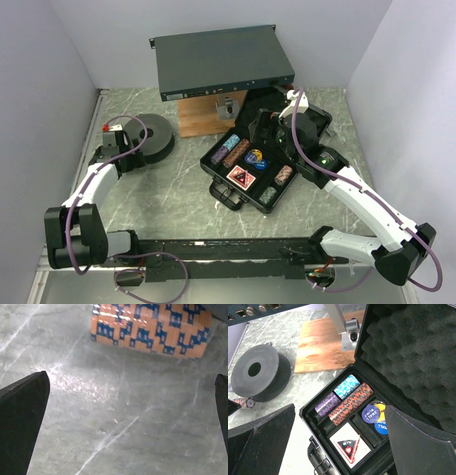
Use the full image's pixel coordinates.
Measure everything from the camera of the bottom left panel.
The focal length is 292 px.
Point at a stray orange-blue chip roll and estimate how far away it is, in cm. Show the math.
Pixel: (152, 319)
Edge pixels: (92, 309), (210, 332)
Size in pixels = √((210 − 92)² + (332 − 309)²) = 120 px
True size ≈ 6.8 cm
Depth = focal length × true size ÷ size in pixels = 292 × 6.8 ÷ 120 = 16.5 cm
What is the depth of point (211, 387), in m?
0.213
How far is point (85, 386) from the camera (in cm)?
21.4
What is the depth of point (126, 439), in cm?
22.2
